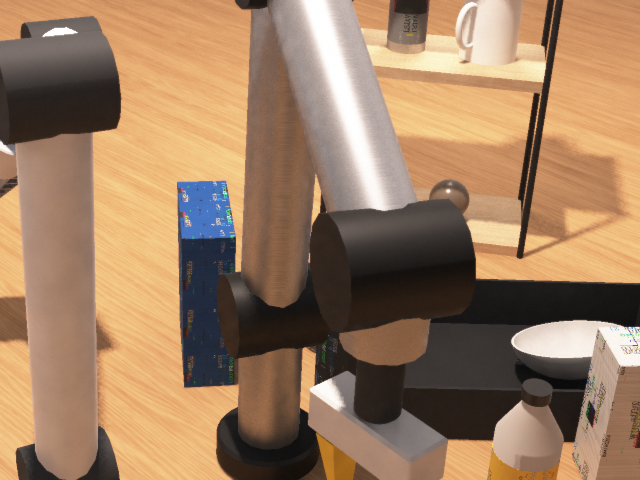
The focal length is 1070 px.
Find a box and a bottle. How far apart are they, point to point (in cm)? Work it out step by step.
Box: at (201, 277), depth ≈ 128.5 cm
Bottle: at (527, 438), depth ≈ 106.2 cm
Offset in the image plane ≈ 38.2 cm
Depth offset = 128.5 - 106.2 = 22.3 cm
Straight-line distance = √(offset in the image plane² + depth offset²) = √(38.2² + 22.3²) = 44.2 cm
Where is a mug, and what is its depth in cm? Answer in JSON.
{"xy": [489, 31], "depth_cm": 159.7}
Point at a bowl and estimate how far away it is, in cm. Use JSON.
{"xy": [559, 345], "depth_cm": 145.0}
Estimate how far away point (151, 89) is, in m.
2.285
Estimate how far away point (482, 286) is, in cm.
149.0
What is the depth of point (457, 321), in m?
1.516
